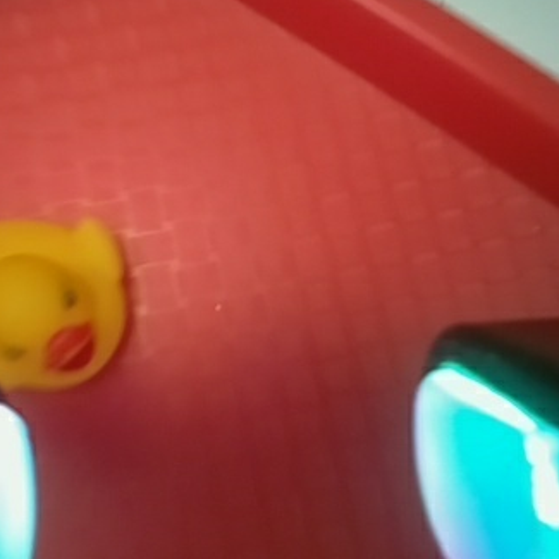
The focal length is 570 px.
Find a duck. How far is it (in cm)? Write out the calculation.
Position in the image: (43, 291)
Opposite edges: (38, 222), (41, 388)
Span in pixels = √((41 - 38)² + (388 - 222)²) = 166 px
True span ≈ 3.1 cm
Distance = focal length × true span / span in pixels = 570 × 3.1 / 166 = 10.6 cm
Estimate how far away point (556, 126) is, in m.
0.12
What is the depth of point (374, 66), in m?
0.13
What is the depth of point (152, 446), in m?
0.11
